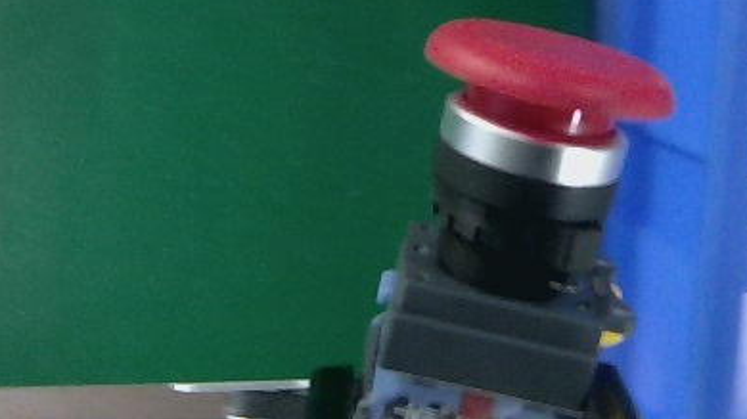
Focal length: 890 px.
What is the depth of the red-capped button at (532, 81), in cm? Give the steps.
Actual span ≈ 4.1 cm
Endpoints: (427, 57), (670, 114)
Span in pixels = √((670 - 427)² + (114 - 57)²) = 250 px
Distance = focal length · actual span / span in pixels = 890 · 4.1 / 250 = 14.6 cm
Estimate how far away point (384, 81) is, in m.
0.285
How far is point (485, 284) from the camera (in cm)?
14.5
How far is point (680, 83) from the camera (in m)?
0.264
